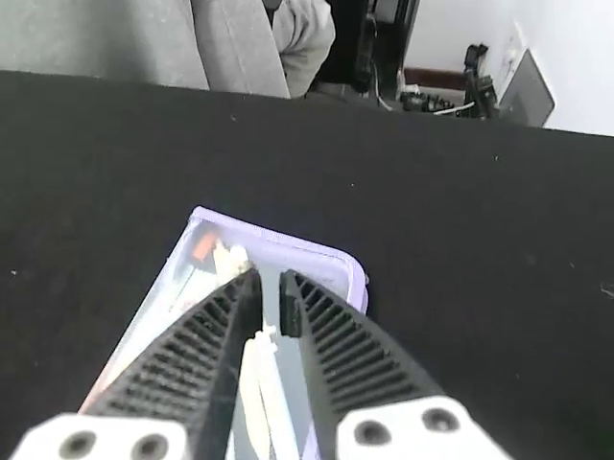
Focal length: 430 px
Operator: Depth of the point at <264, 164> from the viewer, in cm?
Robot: about 35.4 centimetres
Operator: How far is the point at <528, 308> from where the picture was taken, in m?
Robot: about 0.273 metres
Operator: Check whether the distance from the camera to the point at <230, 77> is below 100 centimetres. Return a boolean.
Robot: true
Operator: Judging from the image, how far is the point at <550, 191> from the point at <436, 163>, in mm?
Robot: about 87 millimetres
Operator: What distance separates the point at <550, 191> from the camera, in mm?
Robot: about 337 millimetres
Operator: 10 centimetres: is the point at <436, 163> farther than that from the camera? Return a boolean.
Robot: true
